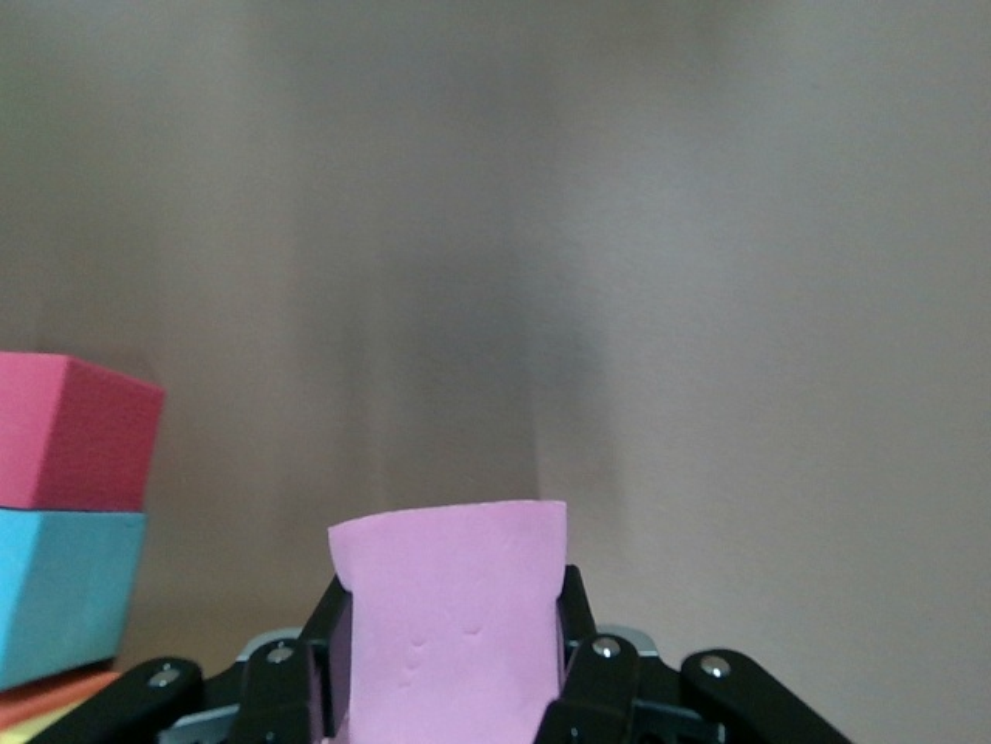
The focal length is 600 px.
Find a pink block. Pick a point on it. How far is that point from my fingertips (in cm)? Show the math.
Where the fingertips would meet: pixel (459, 592), depth ~ 16.4 cm
Pink block: pixel (78, 419), depth ~ 23.8 cm
Forward = object depth - fingertip depth = 23.8 - 16.4 = 7.4 cm
Right of the fingertips ~ -15.8 cm
Down from the fingertips ~ -4.2 cm
Straight-line distance = sqrt(forward**2 + right**2 + down**2) = sqrt(7.4**2 + (-15.8)**2 + (-4.2)**2) = 17.9 cm
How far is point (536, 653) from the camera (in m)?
0.134
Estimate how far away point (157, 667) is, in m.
0.105
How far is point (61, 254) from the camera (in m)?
0.320
